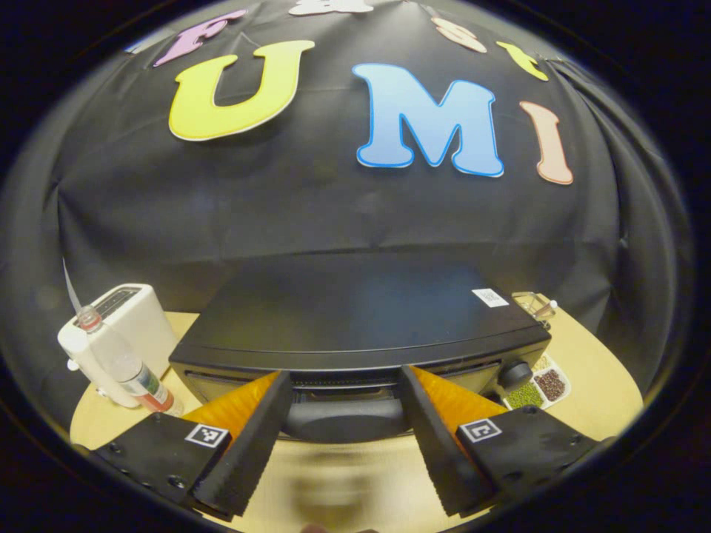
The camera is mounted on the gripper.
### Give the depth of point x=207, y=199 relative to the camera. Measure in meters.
Approx. 0.411 meters

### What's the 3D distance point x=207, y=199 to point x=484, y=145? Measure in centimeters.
Approx. 62.9 centimeters

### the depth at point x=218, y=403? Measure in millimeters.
Approx. 85 millimeters

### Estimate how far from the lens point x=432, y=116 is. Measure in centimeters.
Approx. 39.3 centimeters

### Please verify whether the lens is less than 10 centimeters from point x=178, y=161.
No

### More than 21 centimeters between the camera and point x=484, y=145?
Yes

